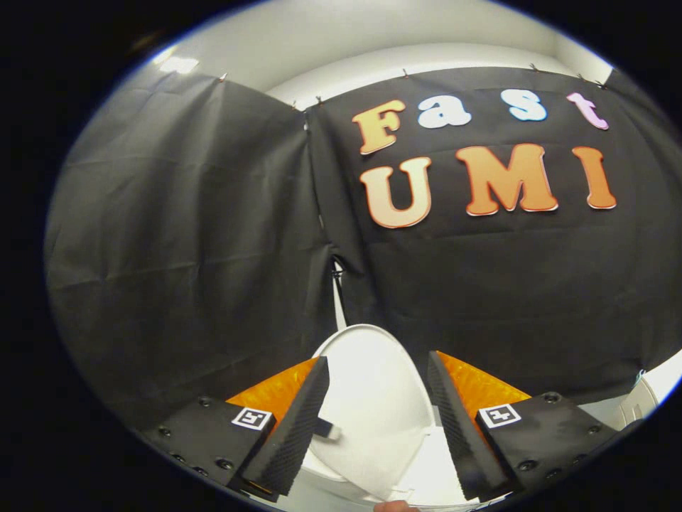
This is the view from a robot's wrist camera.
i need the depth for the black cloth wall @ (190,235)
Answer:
About 651 millimeters from the camera.
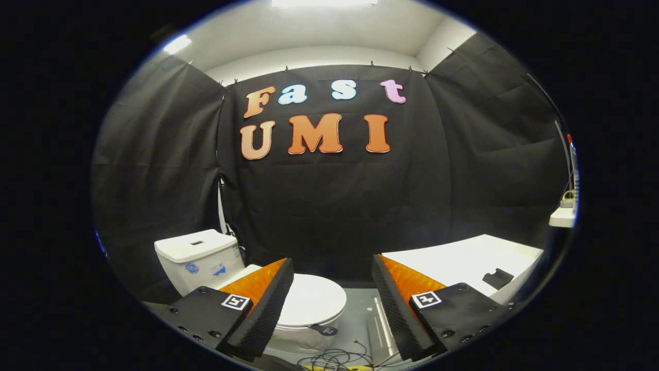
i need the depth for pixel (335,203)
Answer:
About 1152 millimeters from the camera.
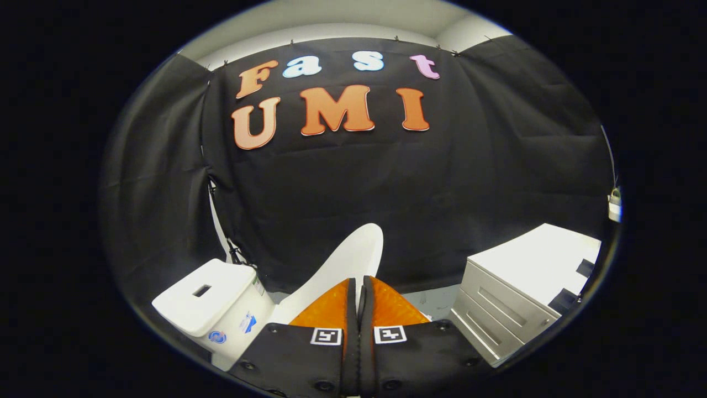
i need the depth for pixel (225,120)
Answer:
About 809 millimeters from the camera.
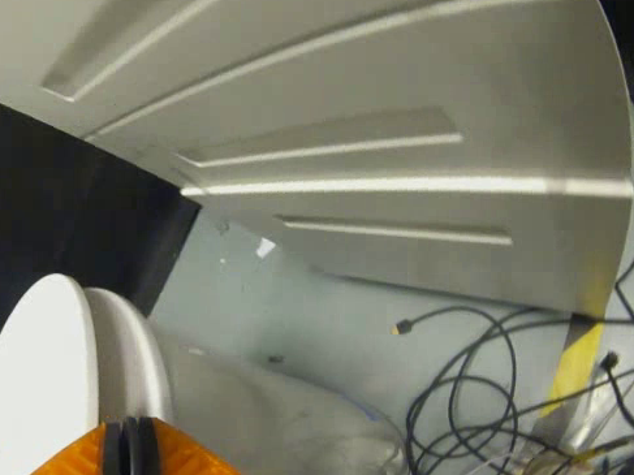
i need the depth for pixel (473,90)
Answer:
About 141 millimeters from the camera.
